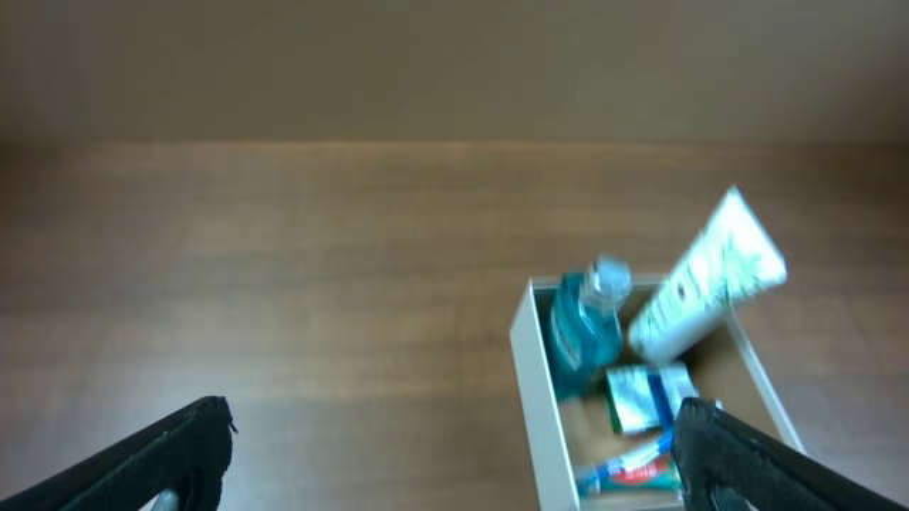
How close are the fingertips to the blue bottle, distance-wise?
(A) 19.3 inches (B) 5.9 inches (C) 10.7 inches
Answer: (C)
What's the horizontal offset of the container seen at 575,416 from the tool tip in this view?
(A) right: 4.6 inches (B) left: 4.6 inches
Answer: (A)
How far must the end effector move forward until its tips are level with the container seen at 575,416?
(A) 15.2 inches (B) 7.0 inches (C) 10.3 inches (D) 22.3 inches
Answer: (C)
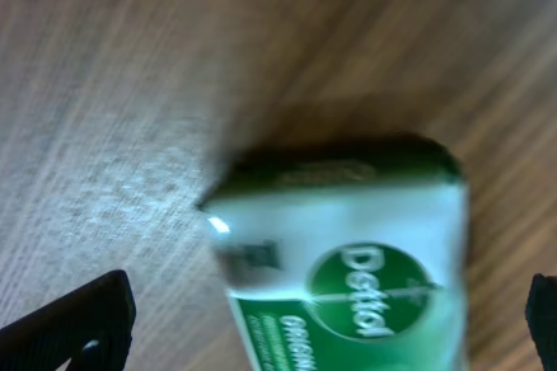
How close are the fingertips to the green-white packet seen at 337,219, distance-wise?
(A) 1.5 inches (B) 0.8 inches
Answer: (B)
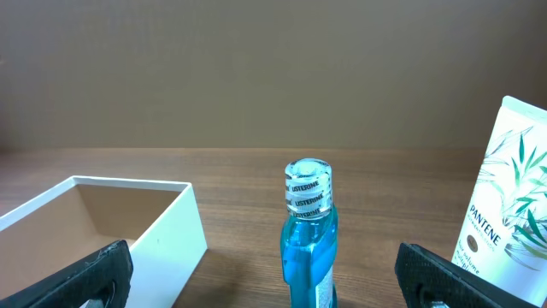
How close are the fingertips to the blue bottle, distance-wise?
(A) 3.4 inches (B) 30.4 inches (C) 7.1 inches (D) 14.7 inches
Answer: (A)
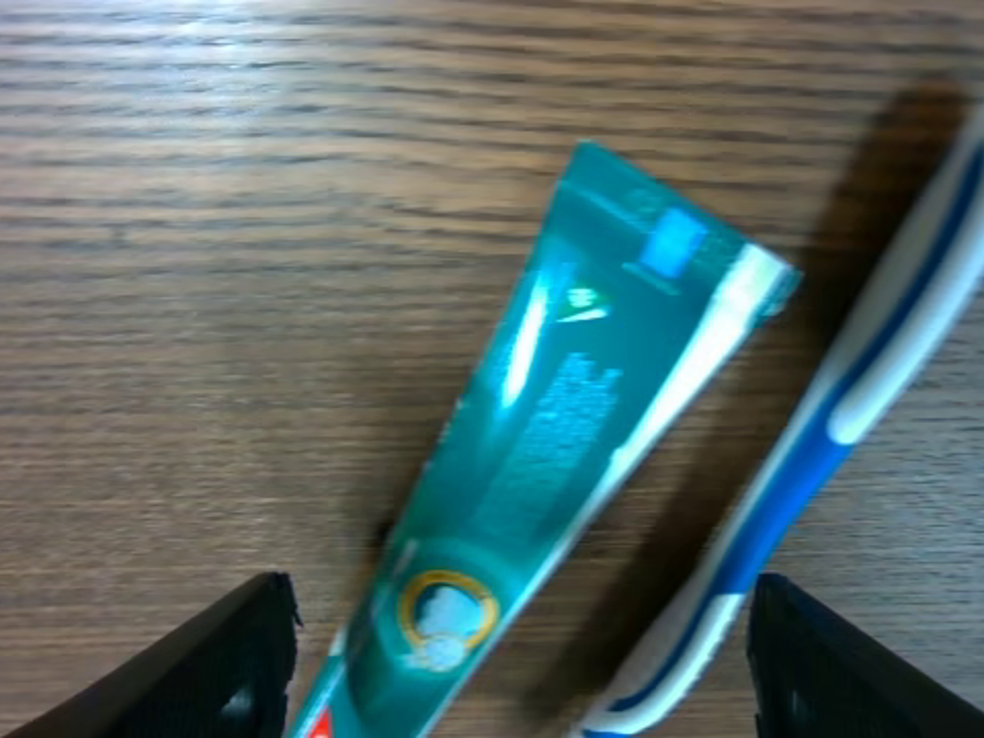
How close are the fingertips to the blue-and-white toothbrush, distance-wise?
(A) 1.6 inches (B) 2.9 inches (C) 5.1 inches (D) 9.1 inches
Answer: (B)
